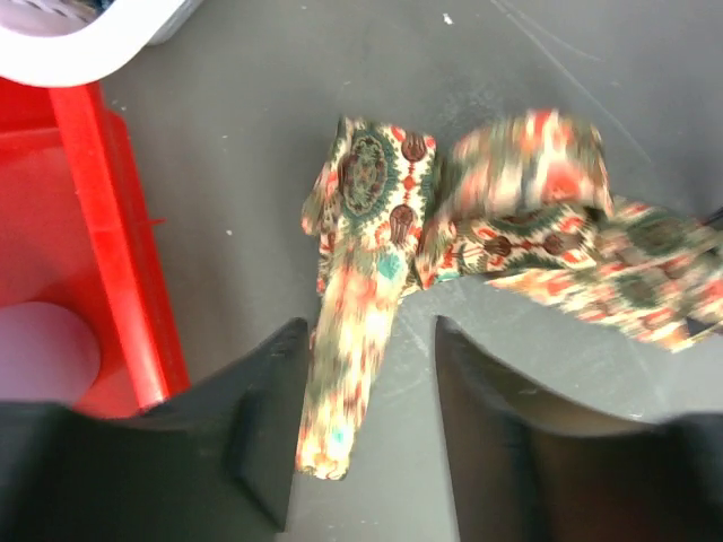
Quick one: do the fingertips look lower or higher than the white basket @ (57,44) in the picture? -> lower
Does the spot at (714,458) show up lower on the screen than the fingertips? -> yes
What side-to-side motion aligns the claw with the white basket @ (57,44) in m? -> left: 0.095 m
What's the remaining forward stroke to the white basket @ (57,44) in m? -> 0.055 m
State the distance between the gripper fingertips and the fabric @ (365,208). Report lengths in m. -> 0.067 m
